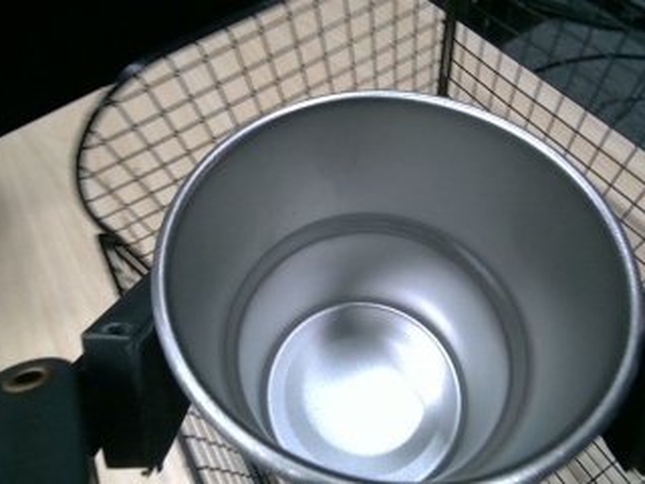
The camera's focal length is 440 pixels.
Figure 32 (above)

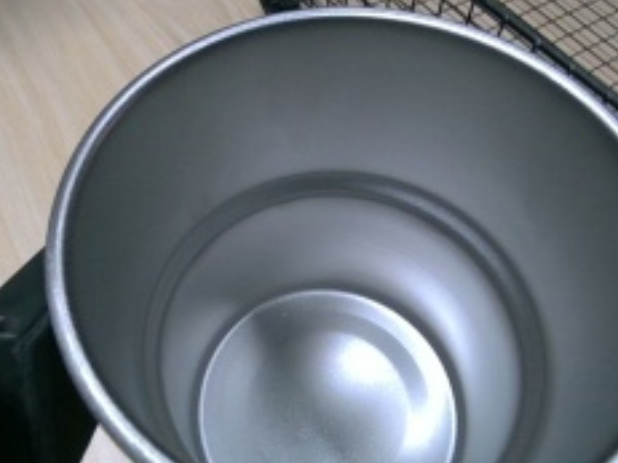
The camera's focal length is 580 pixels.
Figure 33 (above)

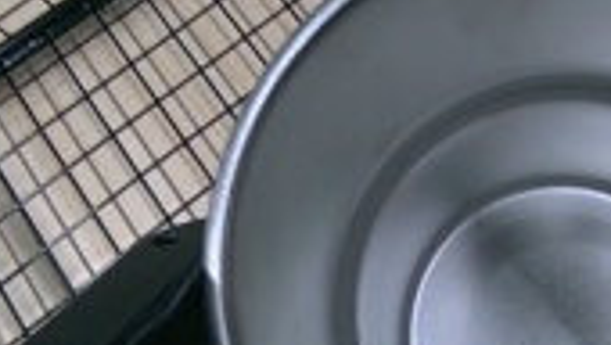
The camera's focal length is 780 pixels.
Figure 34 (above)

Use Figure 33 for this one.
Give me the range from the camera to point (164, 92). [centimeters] 7.8 cm
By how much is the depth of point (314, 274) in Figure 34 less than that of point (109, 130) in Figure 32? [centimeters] 29.5 cm
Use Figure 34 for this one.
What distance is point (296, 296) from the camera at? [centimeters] 8.6 cm
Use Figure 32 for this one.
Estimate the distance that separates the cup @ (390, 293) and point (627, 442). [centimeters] 6.1 cm
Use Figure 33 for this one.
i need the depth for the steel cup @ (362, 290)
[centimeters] 11.6 cm
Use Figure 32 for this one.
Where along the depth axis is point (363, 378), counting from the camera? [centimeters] 10.7 cm
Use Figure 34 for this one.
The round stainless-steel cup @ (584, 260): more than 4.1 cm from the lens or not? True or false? True
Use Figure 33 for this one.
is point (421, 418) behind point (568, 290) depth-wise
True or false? True
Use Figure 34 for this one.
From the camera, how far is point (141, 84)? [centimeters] 20.3 cm
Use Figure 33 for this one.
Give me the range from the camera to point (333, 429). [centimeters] 10.5 cm
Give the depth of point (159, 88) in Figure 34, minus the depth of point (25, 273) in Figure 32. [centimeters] -11.7 cm
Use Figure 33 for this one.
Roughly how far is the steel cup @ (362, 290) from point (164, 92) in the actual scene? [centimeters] 5.8 cm
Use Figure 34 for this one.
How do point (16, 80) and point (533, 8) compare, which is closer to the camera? Point (533, 8)
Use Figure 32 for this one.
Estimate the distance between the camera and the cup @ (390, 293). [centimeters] 11.6 cm
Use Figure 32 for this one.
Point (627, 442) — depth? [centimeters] 6.4 cm
